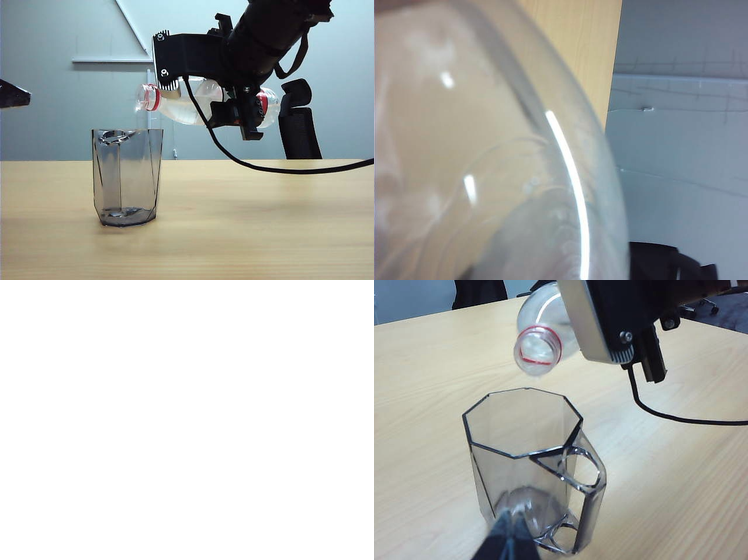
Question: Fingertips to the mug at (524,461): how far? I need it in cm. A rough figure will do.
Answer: The fingertips are 8 centimetres from the mug at (524,461).

